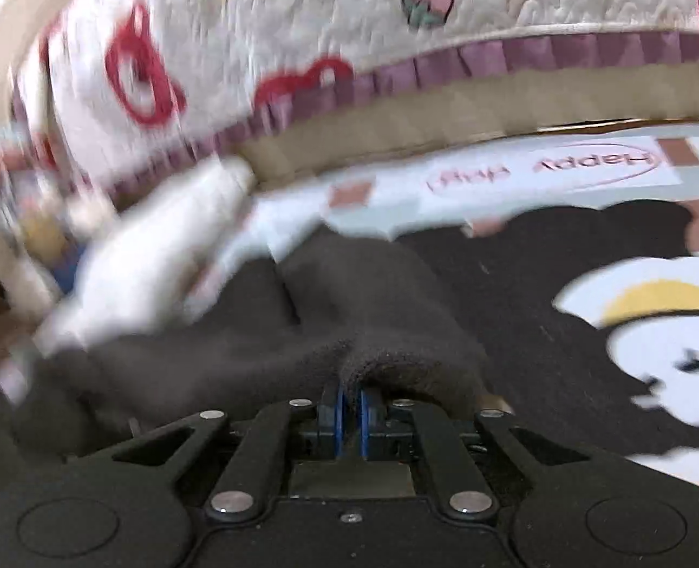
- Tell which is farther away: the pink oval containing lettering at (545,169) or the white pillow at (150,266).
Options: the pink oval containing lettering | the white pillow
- the white pillow
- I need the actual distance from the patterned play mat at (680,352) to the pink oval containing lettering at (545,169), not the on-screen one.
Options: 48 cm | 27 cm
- 27 cm
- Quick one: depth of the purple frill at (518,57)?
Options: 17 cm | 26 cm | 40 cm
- 40 cm
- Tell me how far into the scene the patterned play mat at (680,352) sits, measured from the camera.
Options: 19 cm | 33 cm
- 19 cm
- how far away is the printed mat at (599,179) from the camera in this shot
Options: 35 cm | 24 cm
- 35 cm
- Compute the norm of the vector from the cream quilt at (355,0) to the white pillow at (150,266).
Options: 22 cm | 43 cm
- 43 cm
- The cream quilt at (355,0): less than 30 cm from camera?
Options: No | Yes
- No
